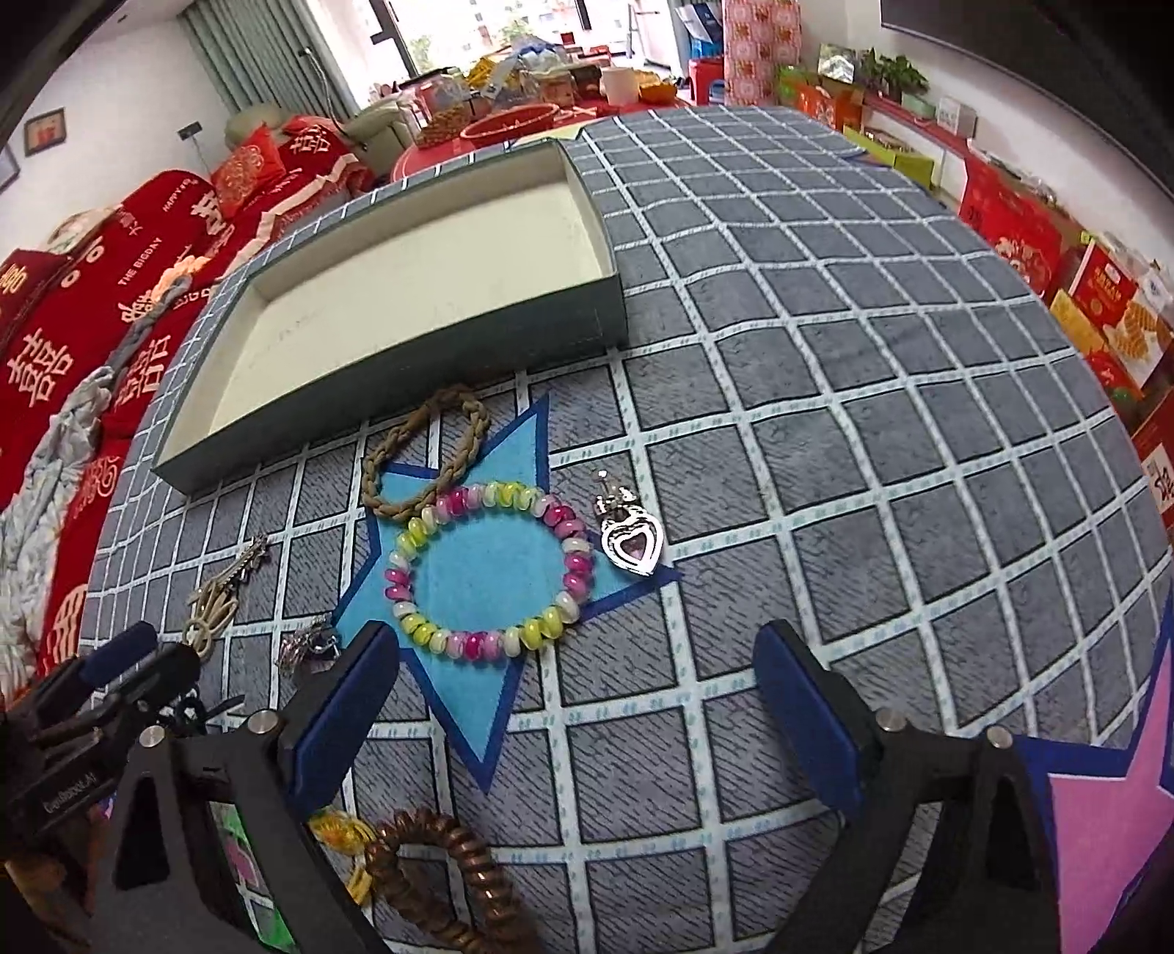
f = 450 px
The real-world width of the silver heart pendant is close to 1.8 cm.
